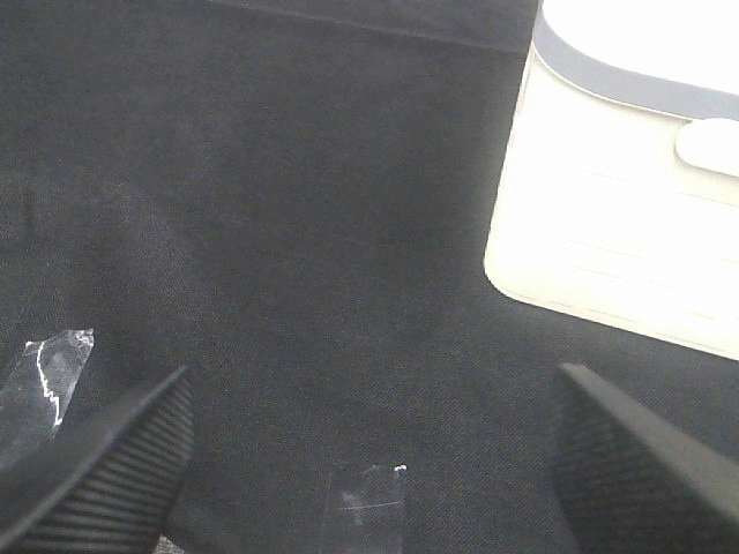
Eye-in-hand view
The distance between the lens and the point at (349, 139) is fifty-five centimetres.
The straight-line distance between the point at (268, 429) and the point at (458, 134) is thirty-four centimetres.
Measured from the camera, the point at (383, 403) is thirty-eight centimetres away.
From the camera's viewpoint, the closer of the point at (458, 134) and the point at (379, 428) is the point at (379, 428).
